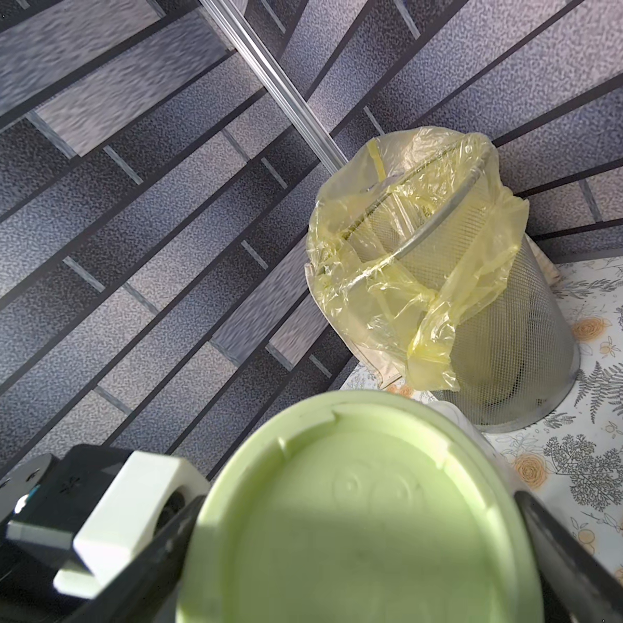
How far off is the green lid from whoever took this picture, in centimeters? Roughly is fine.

9 centimeters

